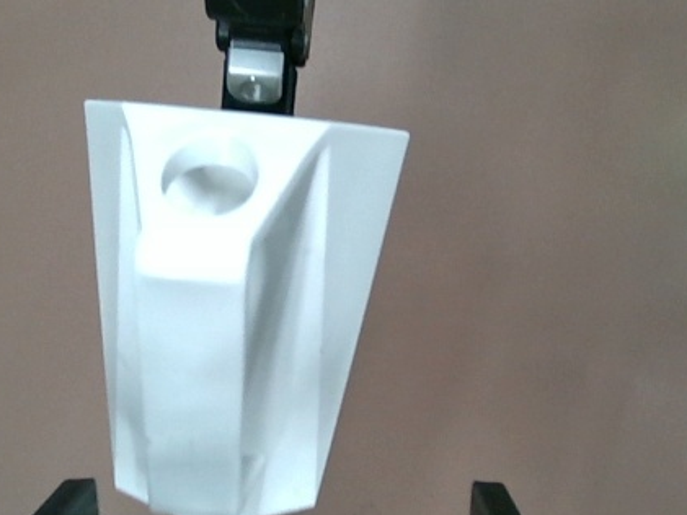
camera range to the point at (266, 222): 170 millimetres
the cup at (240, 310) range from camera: 157 millimetres
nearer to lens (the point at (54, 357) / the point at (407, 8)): the point at (54, 357)
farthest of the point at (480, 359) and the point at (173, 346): the point at (480, 359)
